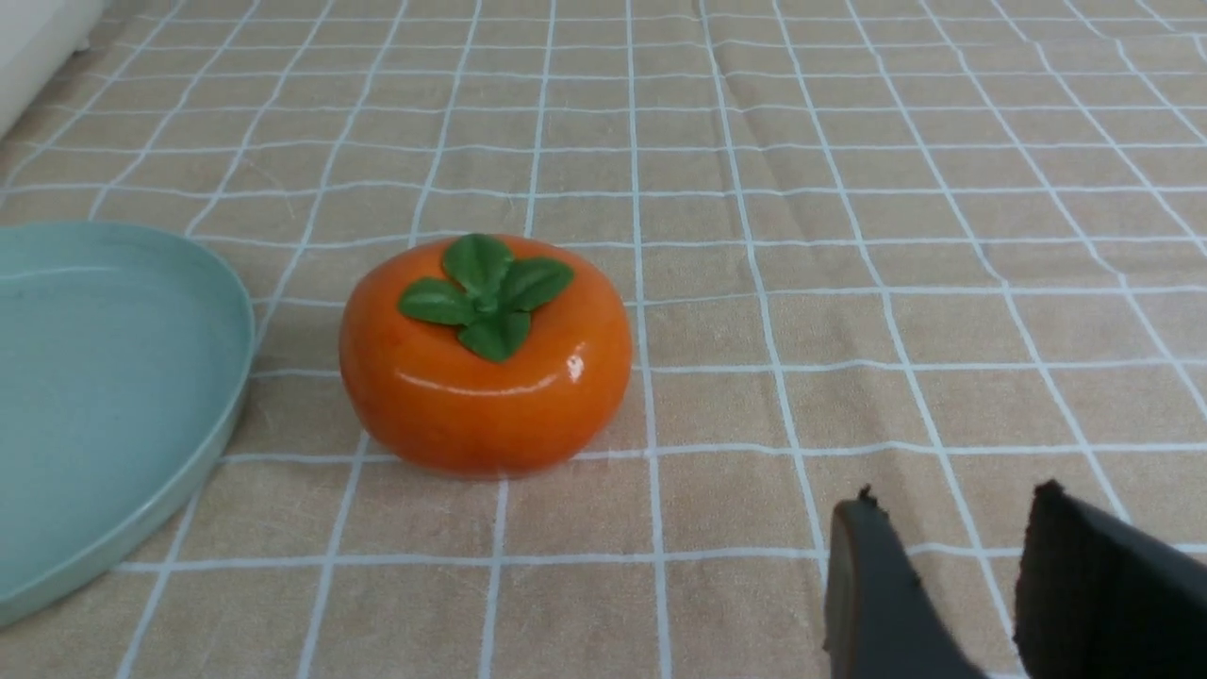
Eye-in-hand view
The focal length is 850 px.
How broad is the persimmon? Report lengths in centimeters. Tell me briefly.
The real-world width of the persimmon is close to 8.6 cm.
